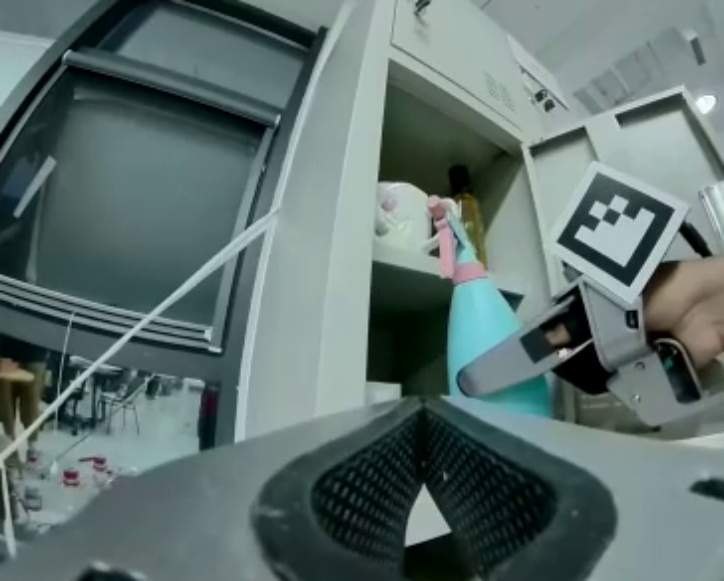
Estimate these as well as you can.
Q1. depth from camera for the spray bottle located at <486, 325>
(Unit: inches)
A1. 9 in

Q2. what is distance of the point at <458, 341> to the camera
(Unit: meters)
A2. 0.24 m

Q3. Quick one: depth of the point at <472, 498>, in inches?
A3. 3 in

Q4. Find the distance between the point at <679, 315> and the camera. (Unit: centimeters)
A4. 11 cm

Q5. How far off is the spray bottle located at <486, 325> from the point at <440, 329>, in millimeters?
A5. 315 mm

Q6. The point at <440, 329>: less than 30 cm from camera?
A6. nope

